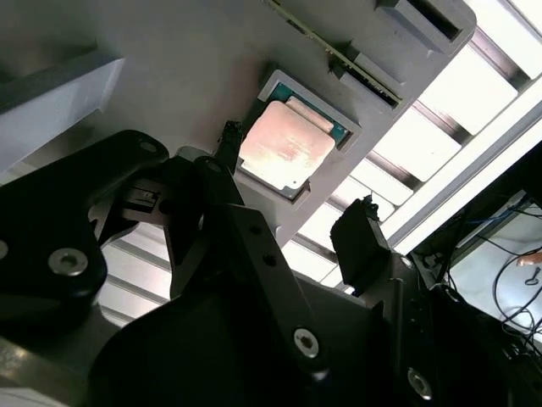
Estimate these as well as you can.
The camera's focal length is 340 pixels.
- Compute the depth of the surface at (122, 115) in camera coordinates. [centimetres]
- 19.0 centimeters
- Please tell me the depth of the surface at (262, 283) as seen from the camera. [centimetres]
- 7.2 centimeters
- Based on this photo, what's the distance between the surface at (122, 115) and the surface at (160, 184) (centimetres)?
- 11.4 centimeters
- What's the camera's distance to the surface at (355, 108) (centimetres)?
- 18.6 centimeters
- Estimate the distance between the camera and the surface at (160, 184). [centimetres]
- 9.8 centimeters
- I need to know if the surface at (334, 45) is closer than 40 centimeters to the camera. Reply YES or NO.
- YES
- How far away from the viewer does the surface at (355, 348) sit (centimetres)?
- 7.5 centimeters
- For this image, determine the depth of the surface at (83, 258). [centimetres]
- 6.3 centimeters
